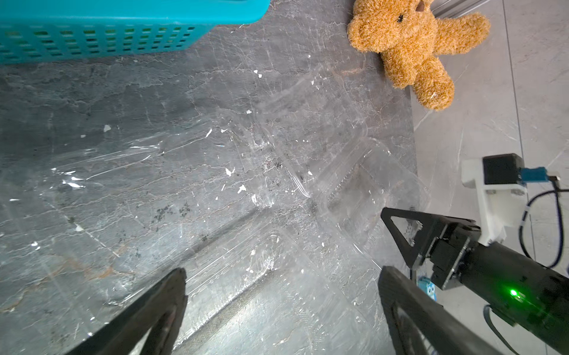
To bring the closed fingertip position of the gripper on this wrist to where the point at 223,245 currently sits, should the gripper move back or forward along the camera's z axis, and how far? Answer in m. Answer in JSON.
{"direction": "forward", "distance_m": 0.121}

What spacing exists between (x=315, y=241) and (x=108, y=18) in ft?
0.954

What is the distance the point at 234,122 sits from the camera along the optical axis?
233 mm

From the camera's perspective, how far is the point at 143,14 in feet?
0.336

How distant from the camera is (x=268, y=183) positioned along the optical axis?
10.03 inches

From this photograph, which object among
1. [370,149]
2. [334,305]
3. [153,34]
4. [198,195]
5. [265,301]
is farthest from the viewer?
[370,149]

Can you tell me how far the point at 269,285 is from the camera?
0.245 m

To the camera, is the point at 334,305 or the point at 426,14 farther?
the point at 426,14

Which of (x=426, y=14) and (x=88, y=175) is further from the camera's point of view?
(x=426, y=14)

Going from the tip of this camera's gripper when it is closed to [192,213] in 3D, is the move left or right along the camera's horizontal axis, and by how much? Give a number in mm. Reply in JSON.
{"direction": "left", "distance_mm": 92}

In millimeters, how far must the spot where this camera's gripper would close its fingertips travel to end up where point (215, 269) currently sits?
144

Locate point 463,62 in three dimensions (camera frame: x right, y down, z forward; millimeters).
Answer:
(443, -248, 488)

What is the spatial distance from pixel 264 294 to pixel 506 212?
274 mm

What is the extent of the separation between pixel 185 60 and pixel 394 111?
0.444 metres

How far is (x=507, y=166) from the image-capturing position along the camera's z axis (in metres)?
0.198

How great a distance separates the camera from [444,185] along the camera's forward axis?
536 millimetres

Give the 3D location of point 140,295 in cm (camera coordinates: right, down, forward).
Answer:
(-12.5, 10.2, 17.2)

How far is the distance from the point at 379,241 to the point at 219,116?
363mm

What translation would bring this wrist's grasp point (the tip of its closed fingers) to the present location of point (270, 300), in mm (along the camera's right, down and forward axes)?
(-17, 100, 148)

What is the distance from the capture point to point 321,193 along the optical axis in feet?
1.010

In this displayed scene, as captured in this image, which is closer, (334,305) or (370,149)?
(334,305)

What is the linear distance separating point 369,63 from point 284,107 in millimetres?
259

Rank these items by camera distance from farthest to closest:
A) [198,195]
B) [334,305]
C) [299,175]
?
[334,305] → [299,175] → [198,195]

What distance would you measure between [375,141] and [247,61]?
290 millimetres

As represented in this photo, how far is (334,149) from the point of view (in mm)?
332

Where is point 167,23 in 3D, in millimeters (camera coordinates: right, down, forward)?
(-65, -77, 112)

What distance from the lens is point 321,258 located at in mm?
298
